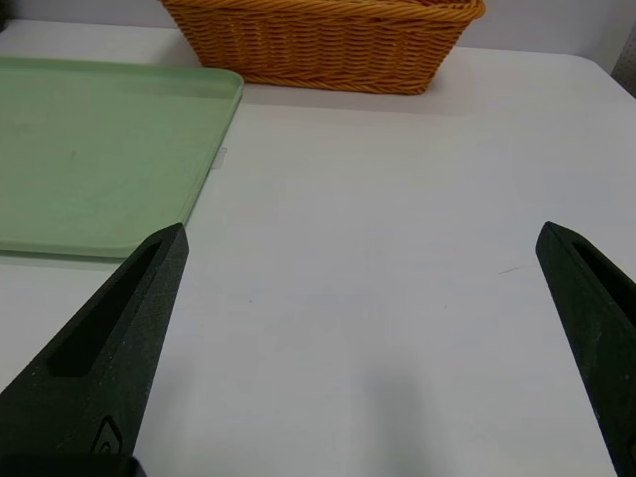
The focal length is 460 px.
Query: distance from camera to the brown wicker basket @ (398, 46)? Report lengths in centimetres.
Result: 41
